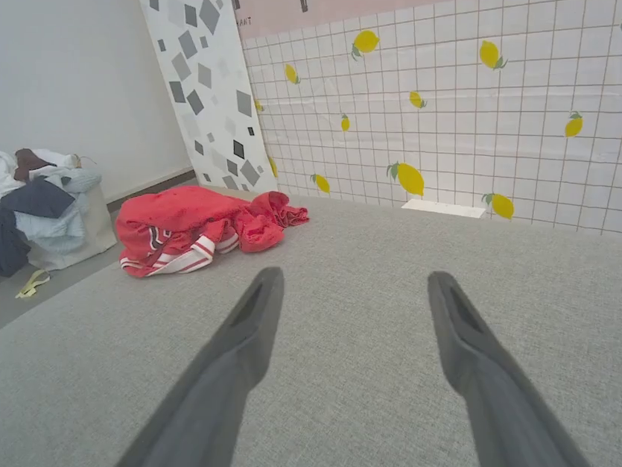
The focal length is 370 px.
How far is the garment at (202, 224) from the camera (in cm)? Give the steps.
Physical size ~ 19.3 cm
Opposite edges: (123, 243), (286, 205)
Apparent size = sqrt((286 - 123)**2 + (243 - 205)**2) = 167 px
Distance from the camera = focal length * physical size / apparent size = 370 * 19.3 / 167 = 42.8 cm
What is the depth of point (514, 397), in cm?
6.9
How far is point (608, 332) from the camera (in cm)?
25.4
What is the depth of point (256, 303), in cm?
9.6
